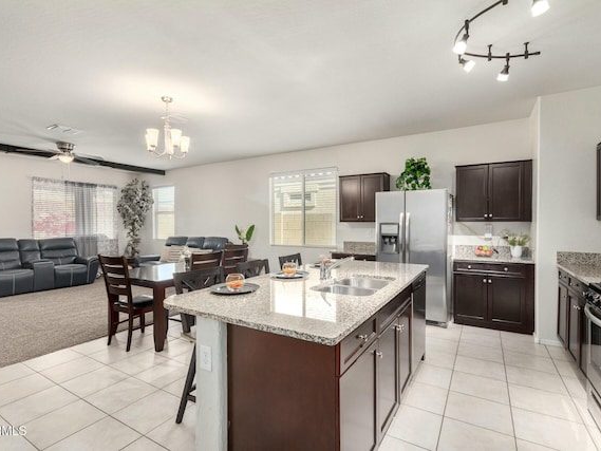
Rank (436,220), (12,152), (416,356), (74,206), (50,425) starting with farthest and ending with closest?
1. (74,206)
2. (12,152)
3. (436,220)
4. (416,356)
5. (50,425)

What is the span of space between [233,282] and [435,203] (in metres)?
3.24

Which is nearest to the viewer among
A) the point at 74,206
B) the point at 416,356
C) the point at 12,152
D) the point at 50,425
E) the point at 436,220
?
the point at 50,425

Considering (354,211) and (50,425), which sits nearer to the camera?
(50,425)

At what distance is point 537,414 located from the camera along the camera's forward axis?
232cm

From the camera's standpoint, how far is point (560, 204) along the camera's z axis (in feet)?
11.8

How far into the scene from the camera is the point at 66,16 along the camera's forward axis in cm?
212

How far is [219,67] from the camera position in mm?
2864

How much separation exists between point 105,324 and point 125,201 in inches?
191

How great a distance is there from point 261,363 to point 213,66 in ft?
8.35

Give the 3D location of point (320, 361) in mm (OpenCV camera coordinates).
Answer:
(83, 574, 1354)

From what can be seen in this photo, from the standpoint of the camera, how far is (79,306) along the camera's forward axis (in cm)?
491

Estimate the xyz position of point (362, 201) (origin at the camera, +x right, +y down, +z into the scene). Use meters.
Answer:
(1.00, -0.39, 5.23)

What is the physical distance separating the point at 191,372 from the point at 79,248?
6.83m

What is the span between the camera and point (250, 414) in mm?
1548

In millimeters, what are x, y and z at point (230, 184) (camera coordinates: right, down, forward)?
(-1586, -933, 7186)

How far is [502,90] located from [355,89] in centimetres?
155

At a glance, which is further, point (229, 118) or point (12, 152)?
point (12, 152)

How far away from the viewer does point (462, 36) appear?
243 centimetres

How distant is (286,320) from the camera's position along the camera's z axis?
1446 millimetres

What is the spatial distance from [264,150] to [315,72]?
333cm

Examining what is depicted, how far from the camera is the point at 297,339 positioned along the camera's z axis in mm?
1413
